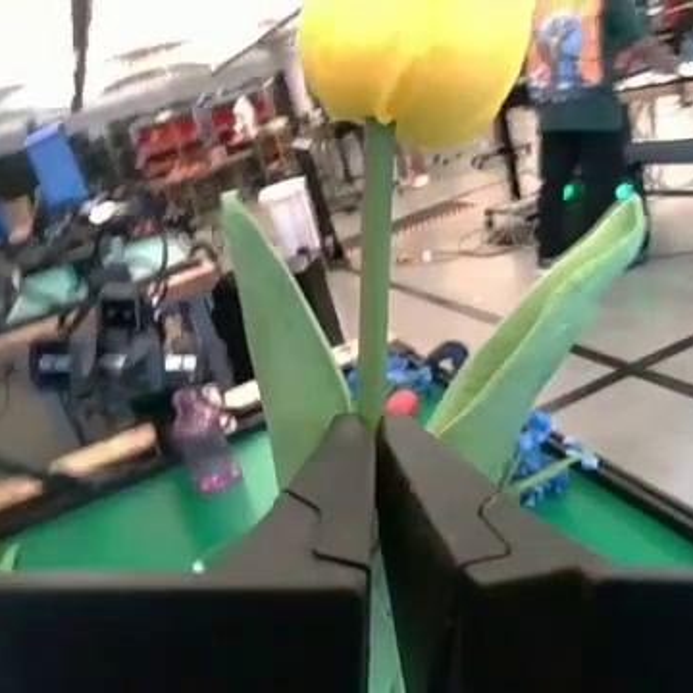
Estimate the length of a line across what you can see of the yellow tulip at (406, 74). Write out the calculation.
True size ≈ 3.4 cm
Endpoints: (305, 74), (516, 74)
Size in pixels = 516 − 305 = 211 px
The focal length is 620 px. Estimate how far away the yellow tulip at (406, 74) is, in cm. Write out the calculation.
Distance from the camera = focal length × true size / size in pixels = 620 × 3.4 / 211 = 10.0 cm
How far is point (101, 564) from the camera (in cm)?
73.3
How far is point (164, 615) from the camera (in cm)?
3.3
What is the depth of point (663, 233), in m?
3.654
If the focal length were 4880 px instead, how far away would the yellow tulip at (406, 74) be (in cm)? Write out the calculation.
Distance from the camera = focal length × true size / size in pixels = 4880 × 3.4 / 211 = 78.6 cm
